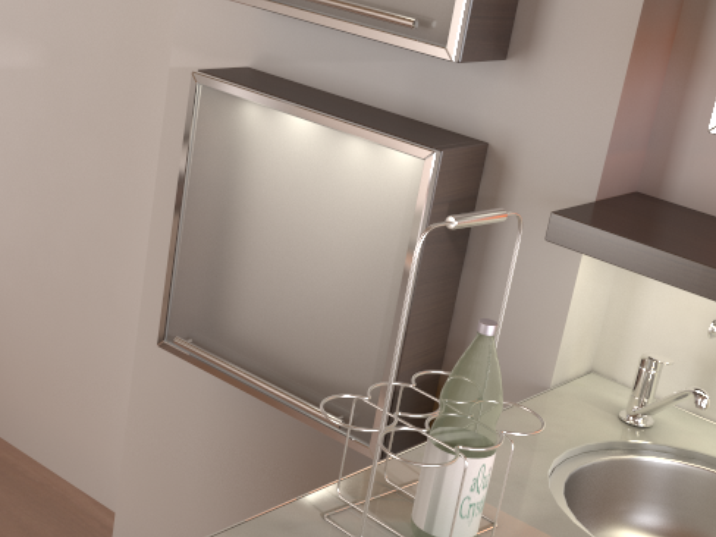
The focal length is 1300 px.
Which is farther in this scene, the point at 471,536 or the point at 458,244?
the point at 458,244

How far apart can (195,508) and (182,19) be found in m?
1.11

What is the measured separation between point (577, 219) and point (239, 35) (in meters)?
0.92

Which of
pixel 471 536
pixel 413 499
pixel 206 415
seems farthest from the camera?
pixel 206 415

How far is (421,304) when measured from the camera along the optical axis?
7.75 ft

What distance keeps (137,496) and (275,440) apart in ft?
1.67

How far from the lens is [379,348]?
7.82 feet

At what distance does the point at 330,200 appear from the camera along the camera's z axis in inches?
94.5

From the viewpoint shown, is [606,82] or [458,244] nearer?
[606,82]

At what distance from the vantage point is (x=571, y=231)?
2.12 meters

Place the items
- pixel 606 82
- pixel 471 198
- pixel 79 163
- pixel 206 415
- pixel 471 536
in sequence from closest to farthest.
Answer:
pixel 471 536 → pixel 606 82 → pixel 471 198 → pixel 206 415 → pixel 79 163

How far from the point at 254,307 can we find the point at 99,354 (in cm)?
94

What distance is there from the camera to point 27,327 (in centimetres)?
353

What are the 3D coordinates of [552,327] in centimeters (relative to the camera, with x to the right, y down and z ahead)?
(34, 11, 234)

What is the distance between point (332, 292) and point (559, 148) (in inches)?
19.4

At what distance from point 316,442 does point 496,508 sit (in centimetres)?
88

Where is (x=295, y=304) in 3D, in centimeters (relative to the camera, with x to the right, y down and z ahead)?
(-12, 7, 249)

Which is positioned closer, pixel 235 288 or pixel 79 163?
pixel 235 288

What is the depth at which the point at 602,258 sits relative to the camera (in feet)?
6.86

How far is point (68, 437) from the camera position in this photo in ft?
11.5

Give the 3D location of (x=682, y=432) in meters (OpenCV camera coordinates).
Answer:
(0.55, 0.28, 2.28)

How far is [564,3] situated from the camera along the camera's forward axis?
223cm

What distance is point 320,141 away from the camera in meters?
2.39
